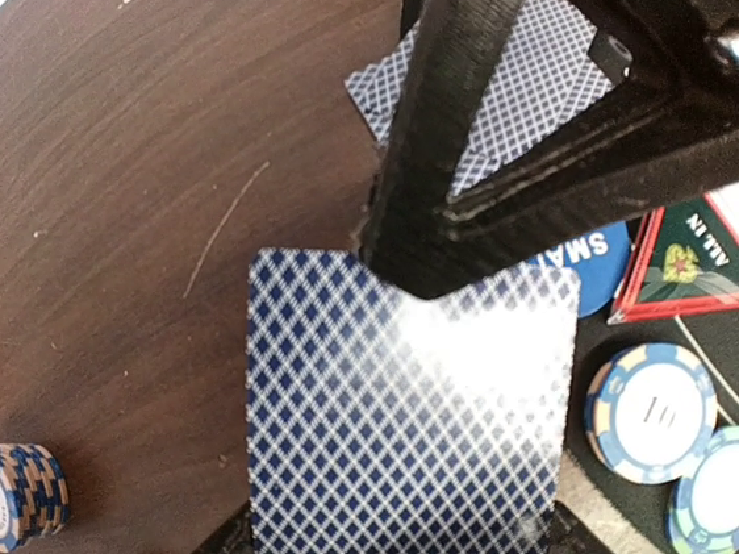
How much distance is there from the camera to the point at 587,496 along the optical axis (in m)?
0.108

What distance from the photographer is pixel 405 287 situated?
7.5 cm

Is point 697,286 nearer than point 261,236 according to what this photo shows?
Yes

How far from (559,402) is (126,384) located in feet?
0.466

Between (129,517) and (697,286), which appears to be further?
(129,517)

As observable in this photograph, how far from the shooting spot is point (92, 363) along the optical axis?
147mm

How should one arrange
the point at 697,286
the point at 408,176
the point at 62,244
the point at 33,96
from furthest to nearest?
the point at 33,96 → the point at 62,244 → the point at 697,286 → the point at 408,176

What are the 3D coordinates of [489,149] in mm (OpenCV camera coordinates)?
(37, -40, 132)

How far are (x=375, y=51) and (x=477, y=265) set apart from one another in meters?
0.120

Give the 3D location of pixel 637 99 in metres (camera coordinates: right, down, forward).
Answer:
(0.046, -0.032, 0.064)

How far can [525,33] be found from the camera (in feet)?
0.465

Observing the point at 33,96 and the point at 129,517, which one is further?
the point at 33,96

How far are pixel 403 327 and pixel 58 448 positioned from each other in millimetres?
161

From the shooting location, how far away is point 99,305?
0.152 meters

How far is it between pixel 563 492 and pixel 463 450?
0.194 ft

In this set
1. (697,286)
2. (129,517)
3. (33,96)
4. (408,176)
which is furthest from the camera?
(33,96)

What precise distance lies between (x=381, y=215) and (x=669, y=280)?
9.9 centimetres

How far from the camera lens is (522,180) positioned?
2.66 inches

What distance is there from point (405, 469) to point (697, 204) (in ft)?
0.397

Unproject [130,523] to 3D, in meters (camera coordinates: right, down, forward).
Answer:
(-0.090, 0.089, 0.131)

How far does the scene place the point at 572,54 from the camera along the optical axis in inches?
5.32

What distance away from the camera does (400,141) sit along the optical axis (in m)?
0.059

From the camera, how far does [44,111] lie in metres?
0.189
